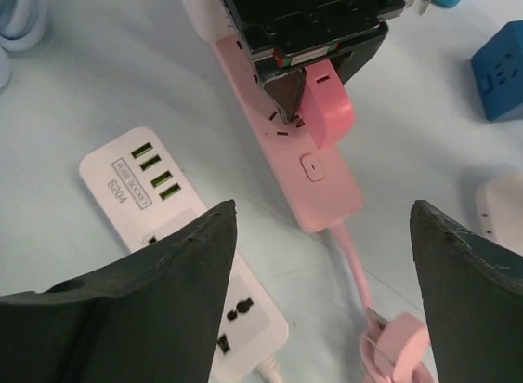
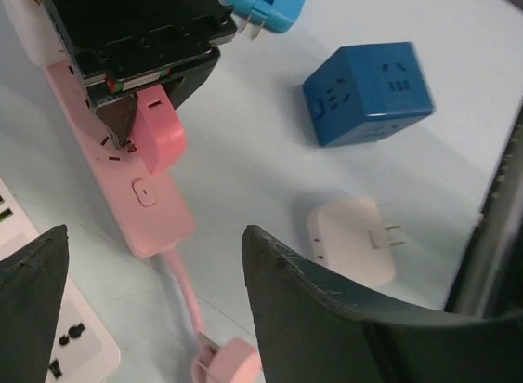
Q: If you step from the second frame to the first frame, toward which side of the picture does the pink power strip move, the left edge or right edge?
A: right edge
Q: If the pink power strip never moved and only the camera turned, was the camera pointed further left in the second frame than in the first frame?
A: no
